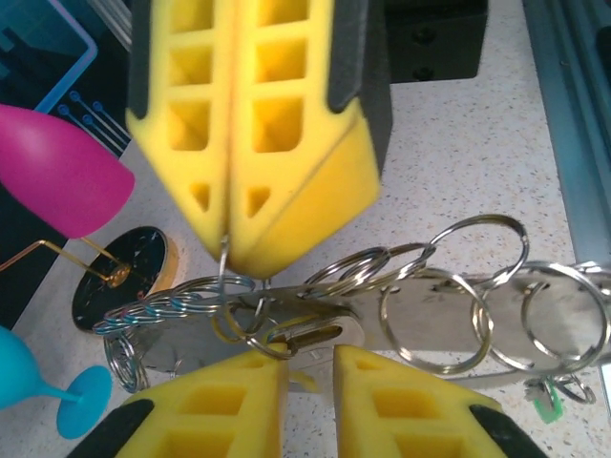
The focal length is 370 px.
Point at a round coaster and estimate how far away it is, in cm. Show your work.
Location: (124, 286)
Edges: (72, 302), (172, 245)
Span in the image = sqrt((172 - 72)^2 + (302 - 245)^2) = 115 px
Actual span: about 15.6 cm
Depth = focal length * actual span / span in the image = 370 * 15.6 / 115 = 50.2 cm
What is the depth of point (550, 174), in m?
0.328
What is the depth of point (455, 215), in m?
0.346
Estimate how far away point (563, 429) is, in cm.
22.8
